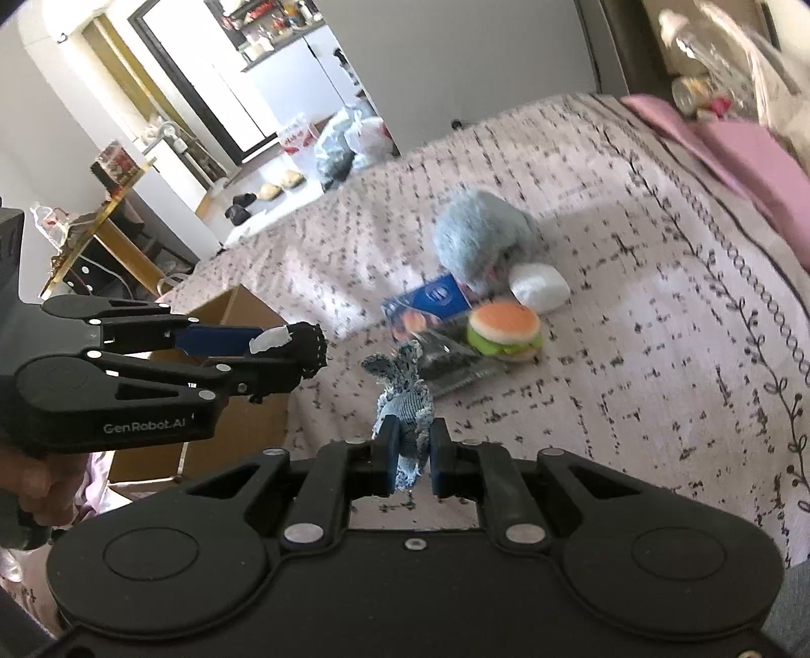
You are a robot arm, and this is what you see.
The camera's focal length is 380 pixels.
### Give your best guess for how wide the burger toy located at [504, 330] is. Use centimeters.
Something like 5.6 cm.

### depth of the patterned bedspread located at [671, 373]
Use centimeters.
That's 21.7 cm.

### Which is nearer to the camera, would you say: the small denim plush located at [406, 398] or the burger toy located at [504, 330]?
the small denim plush

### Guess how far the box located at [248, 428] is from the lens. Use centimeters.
Estimated at 28.9 cm.

